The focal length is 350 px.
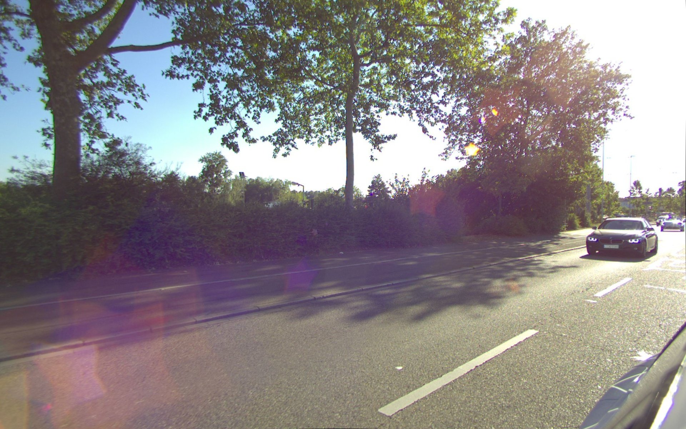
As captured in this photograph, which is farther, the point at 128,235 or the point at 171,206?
the point at 171,206

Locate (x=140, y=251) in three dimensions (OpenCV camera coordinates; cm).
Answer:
(-453, 91, 812)

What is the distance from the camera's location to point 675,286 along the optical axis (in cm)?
731

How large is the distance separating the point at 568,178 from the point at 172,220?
26.0 metres

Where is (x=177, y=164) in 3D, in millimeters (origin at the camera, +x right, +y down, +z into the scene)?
(-4740, -1307, 10474)

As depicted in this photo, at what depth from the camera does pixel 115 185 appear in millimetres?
8912

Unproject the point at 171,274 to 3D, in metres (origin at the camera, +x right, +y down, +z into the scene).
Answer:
(-3.69, 1.35, 7.83)

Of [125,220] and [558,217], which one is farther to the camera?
[558,217]

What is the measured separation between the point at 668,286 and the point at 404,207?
32.4 ft

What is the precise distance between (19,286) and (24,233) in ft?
3.75

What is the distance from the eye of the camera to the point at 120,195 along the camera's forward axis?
9.21 meters

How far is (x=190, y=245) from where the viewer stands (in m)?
8.90

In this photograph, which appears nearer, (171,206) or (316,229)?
(171,206)

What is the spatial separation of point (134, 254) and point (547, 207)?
88.1 feet

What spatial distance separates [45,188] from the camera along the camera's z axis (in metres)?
8.66

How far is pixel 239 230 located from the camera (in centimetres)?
994

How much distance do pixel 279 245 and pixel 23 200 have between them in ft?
19.3

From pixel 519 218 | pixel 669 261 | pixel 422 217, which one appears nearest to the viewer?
pixel 669 261

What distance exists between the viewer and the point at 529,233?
23502 mm

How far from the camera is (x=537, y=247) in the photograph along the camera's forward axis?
15.5 m

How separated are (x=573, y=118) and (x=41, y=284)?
27.0 meters

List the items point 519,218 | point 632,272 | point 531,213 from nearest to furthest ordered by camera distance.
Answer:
point 632,272 < point 519,218 < point 531,213

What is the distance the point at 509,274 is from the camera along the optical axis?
348 inches
